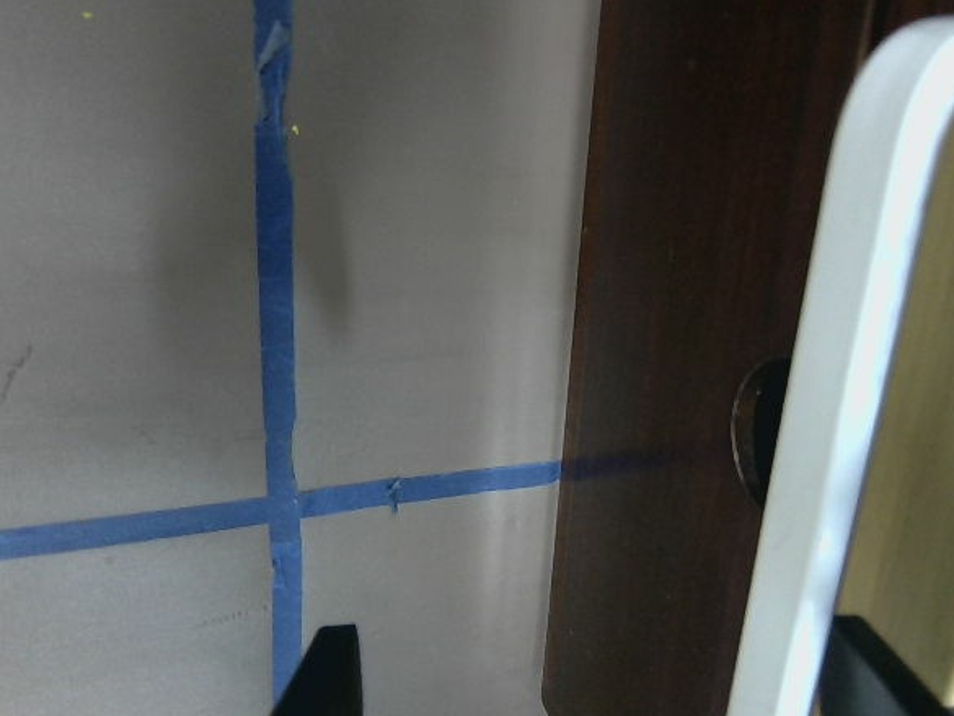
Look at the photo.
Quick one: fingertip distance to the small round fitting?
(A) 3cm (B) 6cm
(B) 6cm
